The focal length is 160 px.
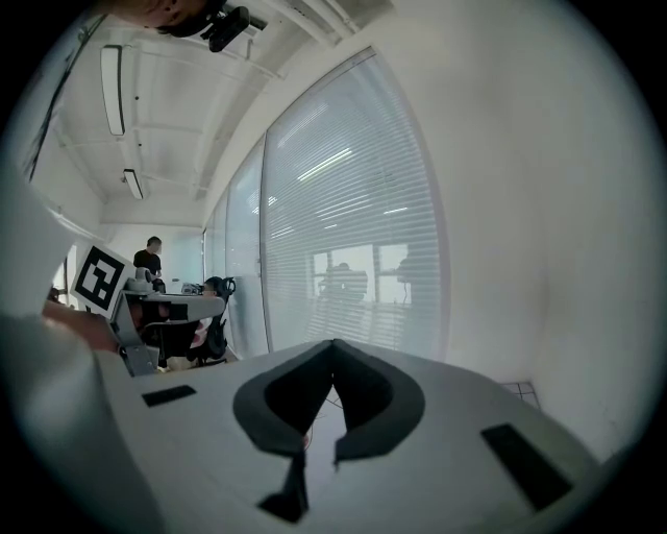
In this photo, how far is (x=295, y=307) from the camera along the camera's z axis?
0.81 metres

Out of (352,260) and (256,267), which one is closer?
(352,260)

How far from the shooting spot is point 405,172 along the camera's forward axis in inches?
16.92

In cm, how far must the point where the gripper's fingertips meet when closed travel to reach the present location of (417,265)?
41.1

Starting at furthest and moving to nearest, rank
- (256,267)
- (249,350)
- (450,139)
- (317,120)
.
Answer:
(249,350)
(256,267)
(317,120)
(450,139)

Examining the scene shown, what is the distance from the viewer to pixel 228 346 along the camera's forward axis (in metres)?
1.84

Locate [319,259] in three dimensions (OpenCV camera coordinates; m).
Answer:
(-0.061, -0.028, 0.683)

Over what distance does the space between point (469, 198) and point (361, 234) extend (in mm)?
351

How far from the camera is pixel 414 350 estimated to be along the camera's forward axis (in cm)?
42.3

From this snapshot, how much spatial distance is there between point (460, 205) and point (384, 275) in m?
0.30

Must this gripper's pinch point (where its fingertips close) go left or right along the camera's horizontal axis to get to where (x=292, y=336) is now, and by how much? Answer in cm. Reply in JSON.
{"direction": "left", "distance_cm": 22.7}

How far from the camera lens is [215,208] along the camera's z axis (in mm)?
2352

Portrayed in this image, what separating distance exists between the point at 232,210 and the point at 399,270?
1829mm

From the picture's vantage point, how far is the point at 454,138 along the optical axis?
0.31m

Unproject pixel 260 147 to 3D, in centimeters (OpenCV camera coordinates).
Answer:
(-65.3, -105.2, 113.5)

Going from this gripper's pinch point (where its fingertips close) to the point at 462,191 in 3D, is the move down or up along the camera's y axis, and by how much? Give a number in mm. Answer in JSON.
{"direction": "up", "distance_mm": 250}

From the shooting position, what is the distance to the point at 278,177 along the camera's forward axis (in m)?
0.90

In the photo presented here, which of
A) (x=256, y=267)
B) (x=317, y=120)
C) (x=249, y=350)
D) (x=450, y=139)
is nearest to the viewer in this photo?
(x=450, y=139)

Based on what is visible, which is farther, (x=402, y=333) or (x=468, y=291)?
(x=402, y=333)

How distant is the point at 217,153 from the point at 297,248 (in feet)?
10.73

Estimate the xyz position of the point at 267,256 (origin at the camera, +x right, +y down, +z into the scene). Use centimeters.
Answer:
(-43.5, -6.3, 99.1)

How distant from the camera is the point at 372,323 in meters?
0.52

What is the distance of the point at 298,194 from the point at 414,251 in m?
0.63

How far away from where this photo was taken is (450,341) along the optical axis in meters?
0.35

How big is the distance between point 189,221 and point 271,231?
439.5cm

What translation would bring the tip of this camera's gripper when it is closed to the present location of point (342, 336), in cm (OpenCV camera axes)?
(4.3, 23.4, 49.9)

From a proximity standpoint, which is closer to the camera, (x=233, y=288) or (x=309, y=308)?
(x=309, y=308)
